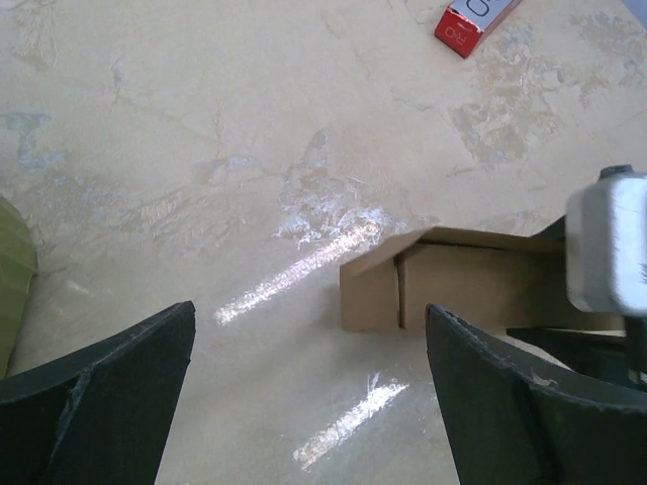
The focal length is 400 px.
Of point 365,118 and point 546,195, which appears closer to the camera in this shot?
point 365,118

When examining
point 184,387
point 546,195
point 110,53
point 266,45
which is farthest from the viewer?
point 546,195

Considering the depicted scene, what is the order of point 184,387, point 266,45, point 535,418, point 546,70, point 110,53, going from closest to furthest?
point 535,418, point 184,387, point 110,53, point 266,45, point 546,70

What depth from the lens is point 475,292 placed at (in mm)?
227

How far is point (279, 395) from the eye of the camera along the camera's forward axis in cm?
30.4

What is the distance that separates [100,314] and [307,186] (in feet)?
0.647

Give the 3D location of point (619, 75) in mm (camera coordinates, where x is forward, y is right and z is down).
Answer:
(513, 381, -225)

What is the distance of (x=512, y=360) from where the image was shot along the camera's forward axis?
0.296 ft

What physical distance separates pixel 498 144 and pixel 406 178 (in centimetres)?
12.5

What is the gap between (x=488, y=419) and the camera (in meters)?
0.090

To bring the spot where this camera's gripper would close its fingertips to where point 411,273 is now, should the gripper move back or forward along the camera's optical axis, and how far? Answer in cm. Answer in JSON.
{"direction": "forward", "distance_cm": 7.1}

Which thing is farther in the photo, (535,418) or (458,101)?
(458,101)

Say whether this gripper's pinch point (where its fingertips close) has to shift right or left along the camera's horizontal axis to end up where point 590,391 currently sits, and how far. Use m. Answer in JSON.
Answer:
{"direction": "right", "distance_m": 0.055}

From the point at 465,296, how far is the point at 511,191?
237 millimetres

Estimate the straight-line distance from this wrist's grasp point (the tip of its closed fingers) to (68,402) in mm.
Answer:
85

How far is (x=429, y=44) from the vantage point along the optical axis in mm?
450

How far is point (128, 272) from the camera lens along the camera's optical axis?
1.001 feet

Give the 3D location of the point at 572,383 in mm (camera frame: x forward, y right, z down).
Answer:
(76, 47, 27)

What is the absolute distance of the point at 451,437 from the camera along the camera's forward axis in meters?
0.117

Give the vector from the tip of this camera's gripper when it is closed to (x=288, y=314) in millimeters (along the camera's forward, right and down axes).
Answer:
(176, -26, 32)

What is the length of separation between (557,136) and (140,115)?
0.446 metres

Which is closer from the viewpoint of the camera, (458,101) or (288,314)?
(288,314)

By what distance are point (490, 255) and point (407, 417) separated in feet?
0.547

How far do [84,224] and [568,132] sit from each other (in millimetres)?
513

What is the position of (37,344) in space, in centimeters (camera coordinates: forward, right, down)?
(27.7, -20.8, 7.0)

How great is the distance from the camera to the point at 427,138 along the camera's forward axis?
40.9cm

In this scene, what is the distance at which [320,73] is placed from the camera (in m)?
0.403
